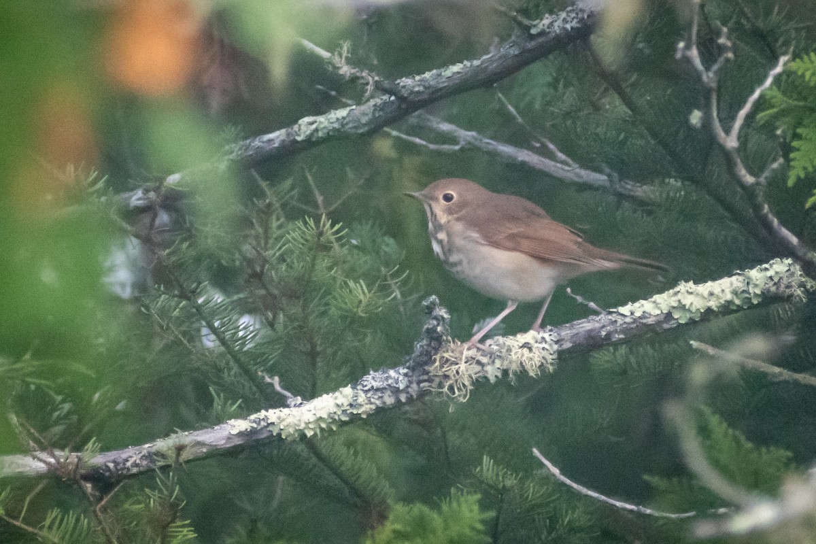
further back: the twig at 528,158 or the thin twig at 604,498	the twig
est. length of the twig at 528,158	166 mm
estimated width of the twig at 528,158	10 mm
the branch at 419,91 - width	19 mm
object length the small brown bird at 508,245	177 mm
